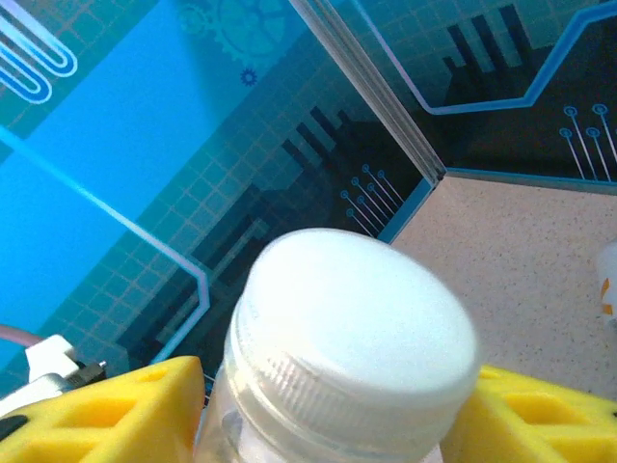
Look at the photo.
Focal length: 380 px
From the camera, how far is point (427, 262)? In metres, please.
0.690 m

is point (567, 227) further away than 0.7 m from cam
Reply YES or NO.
NO

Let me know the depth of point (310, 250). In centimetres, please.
7.5 cm

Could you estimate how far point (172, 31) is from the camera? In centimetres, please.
60.0 cm

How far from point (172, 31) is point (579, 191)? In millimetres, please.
688 mm

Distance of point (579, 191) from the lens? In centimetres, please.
57.4 cm

